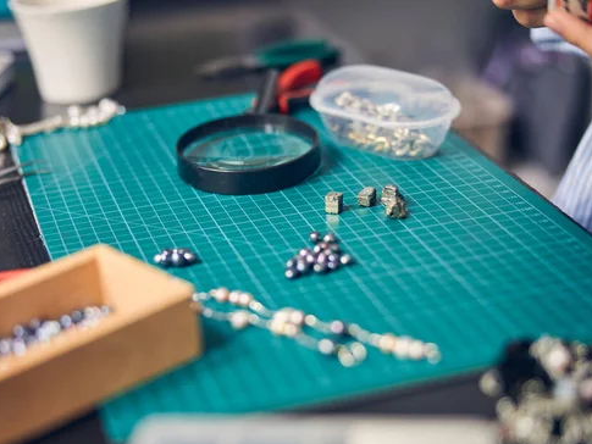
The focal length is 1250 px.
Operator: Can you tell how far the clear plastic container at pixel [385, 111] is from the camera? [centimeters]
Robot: It's 86.7 centimeters away.
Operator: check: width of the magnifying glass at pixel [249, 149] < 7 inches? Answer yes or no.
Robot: Yes.
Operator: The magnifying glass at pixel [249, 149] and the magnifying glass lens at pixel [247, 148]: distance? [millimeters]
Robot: My estimate is 3 millimeters.
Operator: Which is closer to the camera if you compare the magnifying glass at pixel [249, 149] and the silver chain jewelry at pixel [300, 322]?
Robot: Pretty sure it's the silver chain jewelry.
